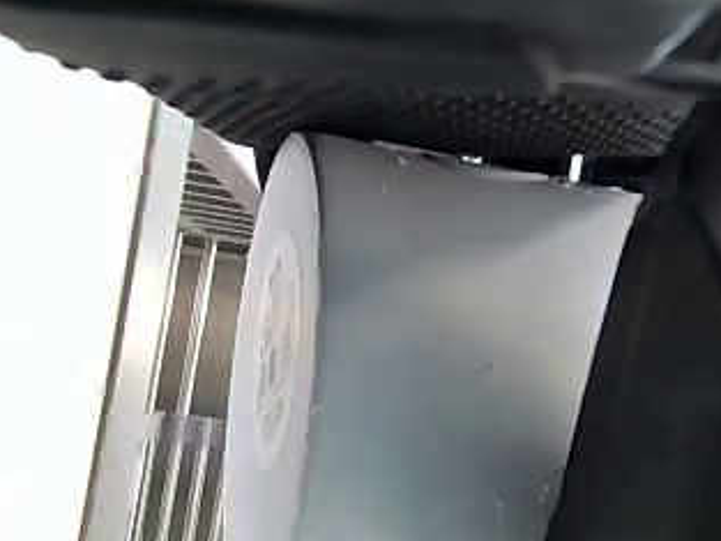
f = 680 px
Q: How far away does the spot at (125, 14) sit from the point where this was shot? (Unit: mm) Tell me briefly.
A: About 60 mm from the camera.
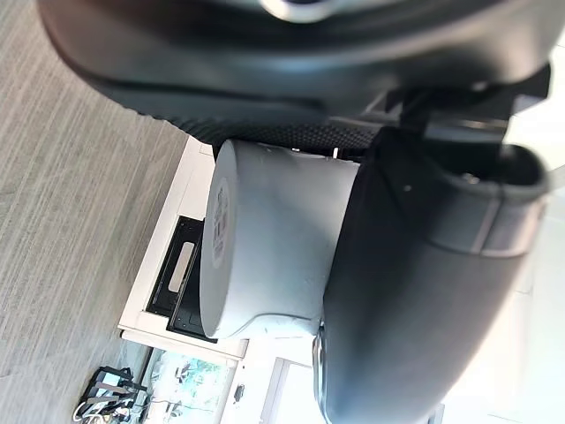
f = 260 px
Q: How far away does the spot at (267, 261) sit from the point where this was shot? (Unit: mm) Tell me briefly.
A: About 74 mm from the camera.
